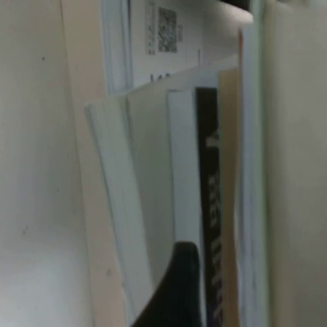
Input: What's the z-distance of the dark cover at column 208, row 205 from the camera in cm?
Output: 20.1 cm
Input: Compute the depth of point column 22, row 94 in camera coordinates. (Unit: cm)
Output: 20.1 cm
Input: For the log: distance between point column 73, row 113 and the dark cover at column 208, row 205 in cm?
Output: 9.1 cm
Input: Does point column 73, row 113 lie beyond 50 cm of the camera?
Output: No
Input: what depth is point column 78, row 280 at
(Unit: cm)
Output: 23.1 cm
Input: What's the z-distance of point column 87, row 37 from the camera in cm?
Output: 21.5 cm
